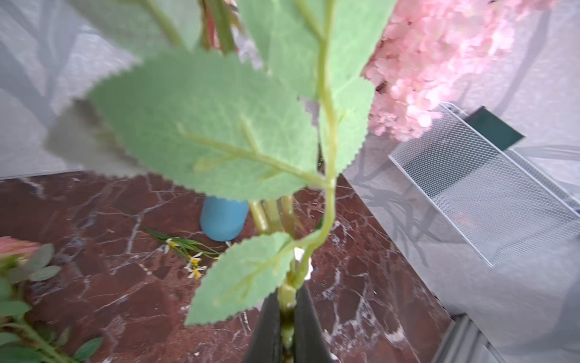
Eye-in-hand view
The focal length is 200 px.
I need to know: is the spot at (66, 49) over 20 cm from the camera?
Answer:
yes
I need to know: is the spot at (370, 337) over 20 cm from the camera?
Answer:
yes
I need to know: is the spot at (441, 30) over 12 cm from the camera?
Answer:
yes
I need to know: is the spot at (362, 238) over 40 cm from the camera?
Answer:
yes
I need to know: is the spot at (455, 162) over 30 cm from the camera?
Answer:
yes
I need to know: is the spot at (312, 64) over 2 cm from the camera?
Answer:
yes
